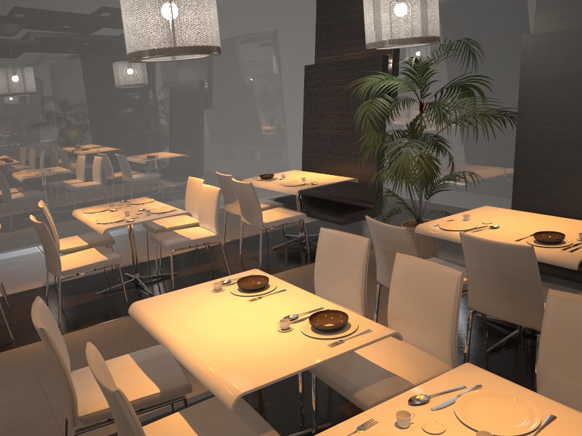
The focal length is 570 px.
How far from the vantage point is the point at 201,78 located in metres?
7.86

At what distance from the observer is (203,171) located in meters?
8.09

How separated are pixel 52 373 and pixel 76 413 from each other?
5.17ft

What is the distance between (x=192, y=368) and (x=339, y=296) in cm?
131

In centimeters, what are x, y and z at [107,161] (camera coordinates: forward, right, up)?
(733, -240, 73)

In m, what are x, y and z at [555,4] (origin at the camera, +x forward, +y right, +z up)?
(4.36, 2.06, 1.66)

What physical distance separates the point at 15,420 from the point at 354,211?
3.67m

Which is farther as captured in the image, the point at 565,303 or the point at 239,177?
the point at 239,177

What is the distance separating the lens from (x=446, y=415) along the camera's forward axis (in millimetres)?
1751

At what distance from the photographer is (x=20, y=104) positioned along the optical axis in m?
6.66

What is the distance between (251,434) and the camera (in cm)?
217

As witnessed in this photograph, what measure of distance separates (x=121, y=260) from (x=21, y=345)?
3.17ft

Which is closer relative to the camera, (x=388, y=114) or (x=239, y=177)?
(x=388, y=114)

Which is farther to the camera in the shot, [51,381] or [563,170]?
[563,170]

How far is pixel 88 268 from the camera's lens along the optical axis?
15.1 ft

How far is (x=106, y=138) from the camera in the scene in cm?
728

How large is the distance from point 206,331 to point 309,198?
4.40 m

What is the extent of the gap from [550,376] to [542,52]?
9.73ft

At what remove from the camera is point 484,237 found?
350cm

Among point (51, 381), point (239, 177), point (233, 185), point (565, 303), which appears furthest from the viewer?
point (239, 177)

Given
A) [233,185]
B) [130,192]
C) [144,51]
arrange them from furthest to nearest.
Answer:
[130,192], [233,185], [144,51]

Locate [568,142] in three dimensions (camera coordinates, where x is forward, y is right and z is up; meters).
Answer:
(4.23, 2.06, 0.56)

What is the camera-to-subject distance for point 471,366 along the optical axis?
202 centimetres
